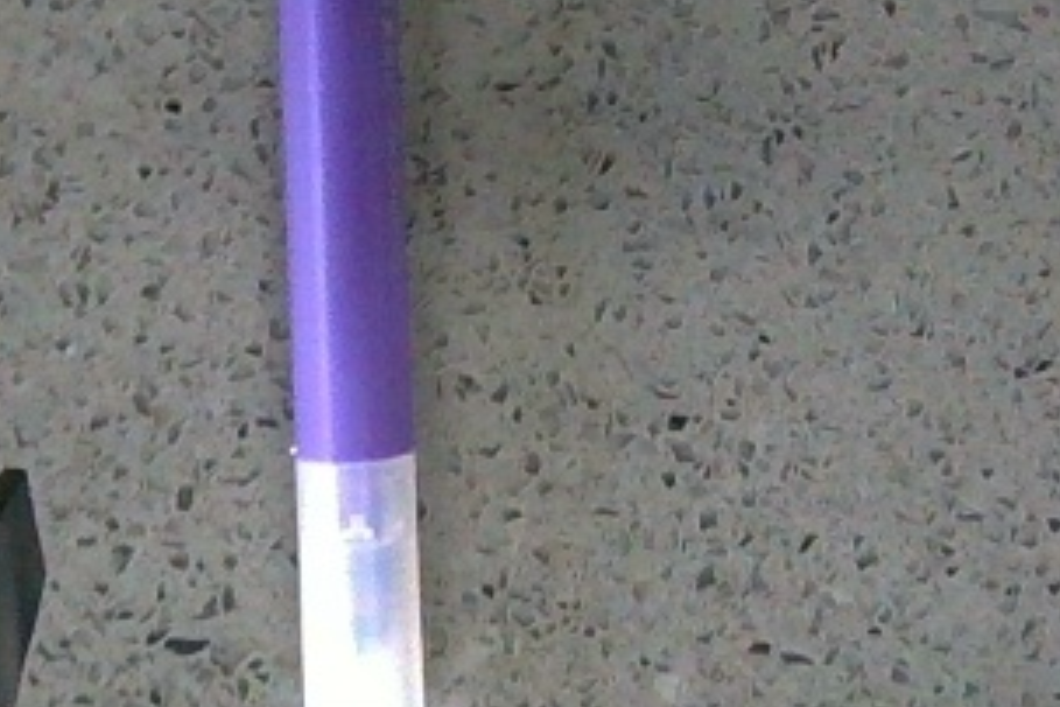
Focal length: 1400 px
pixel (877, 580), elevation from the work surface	0.0 inches
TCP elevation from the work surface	3.2 inches
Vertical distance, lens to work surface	7.2 inches
